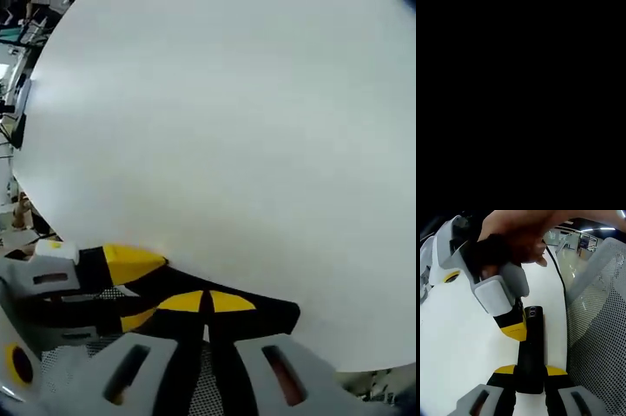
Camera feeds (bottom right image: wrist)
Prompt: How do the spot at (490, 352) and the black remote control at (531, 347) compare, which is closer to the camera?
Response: the black remote control at (531, 347)

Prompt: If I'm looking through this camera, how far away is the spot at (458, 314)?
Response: Maybe 21.3 cm.

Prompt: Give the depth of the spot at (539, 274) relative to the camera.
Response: I'd estimate 30.9 cm.

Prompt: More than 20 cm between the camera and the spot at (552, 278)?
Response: yes

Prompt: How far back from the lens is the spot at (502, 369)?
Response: Depth: 8.6 cm.

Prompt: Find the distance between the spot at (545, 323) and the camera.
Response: That's 16.5 cm.

